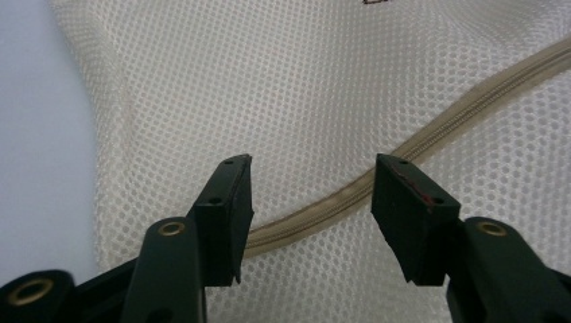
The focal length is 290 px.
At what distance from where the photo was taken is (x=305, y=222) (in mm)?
123

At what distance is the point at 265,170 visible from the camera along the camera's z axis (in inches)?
5.90

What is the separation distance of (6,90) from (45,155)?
0.053m

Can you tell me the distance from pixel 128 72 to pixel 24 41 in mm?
75

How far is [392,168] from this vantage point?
0.295 ft

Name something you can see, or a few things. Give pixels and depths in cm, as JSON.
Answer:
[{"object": "zipper", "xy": [431, 137], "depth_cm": 13.9}]

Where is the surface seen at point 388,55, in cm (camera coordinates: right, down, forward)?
(6.0, -6.2, 17.1)

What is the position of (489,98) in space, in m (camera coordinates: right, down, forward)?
(0.101, -0.031, 0.144)

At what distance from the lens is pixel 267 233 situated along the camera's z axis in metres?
0.119

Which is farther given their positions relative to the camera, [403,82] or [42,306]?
[403,82]

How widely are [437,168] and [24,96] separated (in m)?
0.221

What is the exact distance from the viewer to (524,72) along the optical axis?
0.143 m

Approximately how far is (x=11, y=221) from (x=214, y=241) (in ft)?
0.379

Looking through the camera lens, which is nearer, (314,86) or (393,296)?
(393,296)

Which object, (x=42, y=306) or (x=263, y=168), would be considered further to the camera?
(x=263, y=168)

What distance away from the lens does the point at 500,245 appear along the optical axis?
0.203 ft

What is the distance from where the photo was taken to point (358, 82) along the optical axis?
0.172 metres

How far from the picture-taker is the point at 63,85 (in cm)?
16.8
